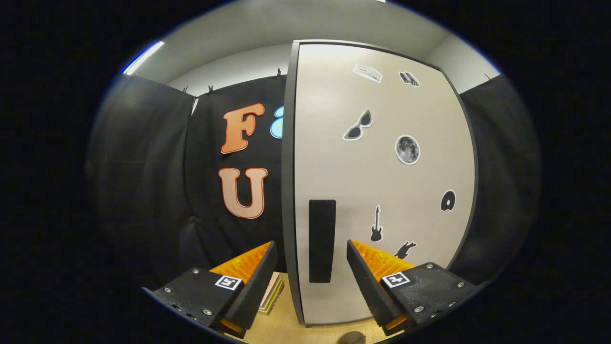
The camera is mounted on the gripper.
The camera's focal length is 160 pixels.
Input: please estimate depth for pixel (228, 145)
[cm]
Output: About 73.9 centimeters.
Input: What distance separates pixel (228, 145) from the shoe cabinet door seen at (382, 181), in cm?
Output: About 78.8 centimeters.
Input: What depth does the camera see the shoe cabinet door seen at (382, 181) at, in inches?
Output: About 7.2 inches.
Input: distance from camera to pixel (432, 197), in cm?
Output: About 17.9 centimeters.
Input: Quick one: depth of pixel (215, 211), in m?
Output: About 0.752 meters.
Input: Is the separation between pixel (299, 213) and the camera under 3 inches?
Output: No.
